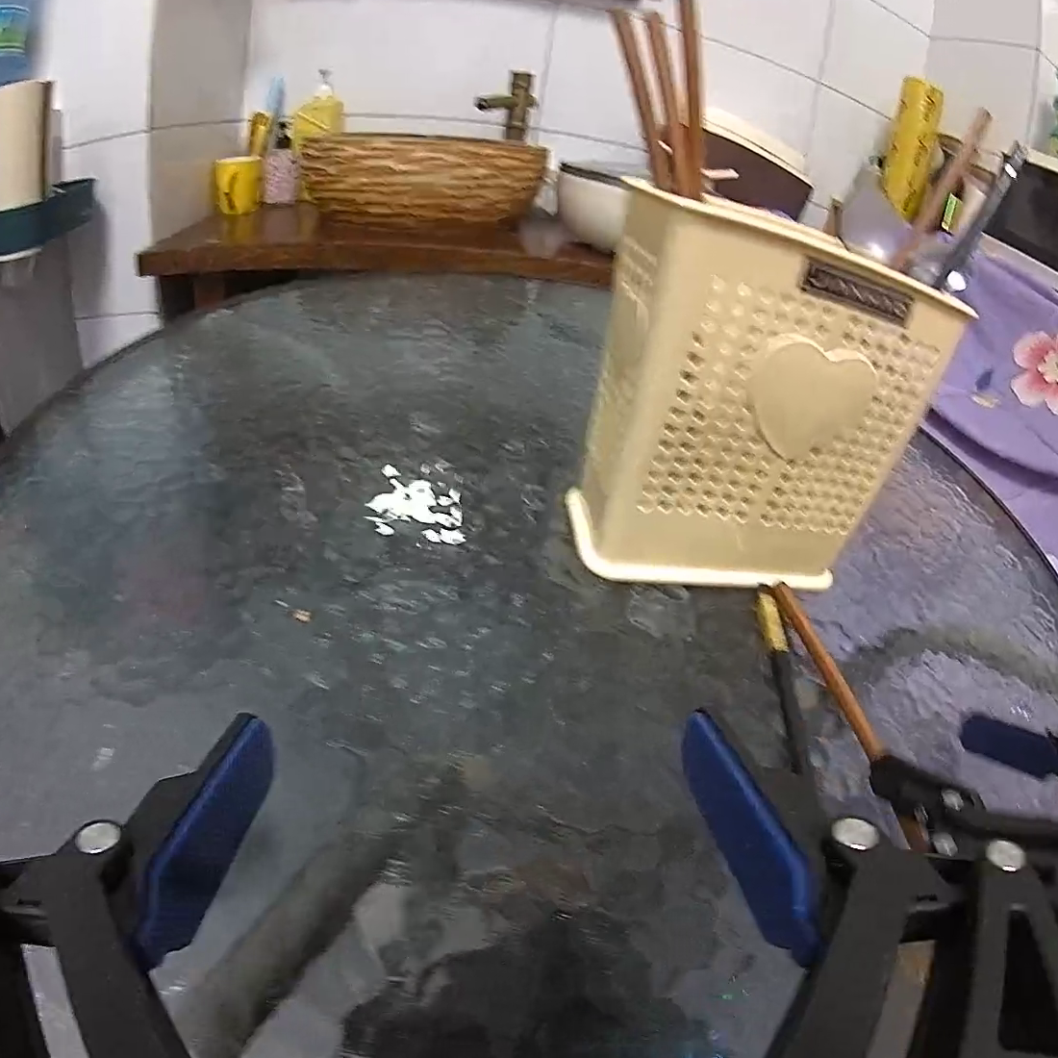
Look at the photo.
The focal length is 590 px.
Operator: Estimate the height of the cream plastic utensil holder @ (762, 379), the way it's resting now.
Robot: roughly 0.152 m
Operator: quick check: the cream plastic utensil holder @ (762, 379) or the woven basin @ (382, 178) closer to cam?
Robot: the cream plastic utensil holder
